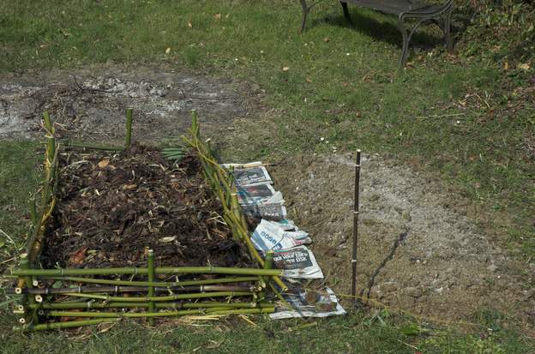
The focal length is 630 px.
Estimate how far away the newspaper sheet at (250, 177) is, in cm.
491.4
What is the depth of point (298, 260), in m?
3.91
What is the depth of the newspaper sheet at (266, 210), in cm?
446.5
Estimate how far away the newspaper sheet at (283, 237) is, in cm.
409.8
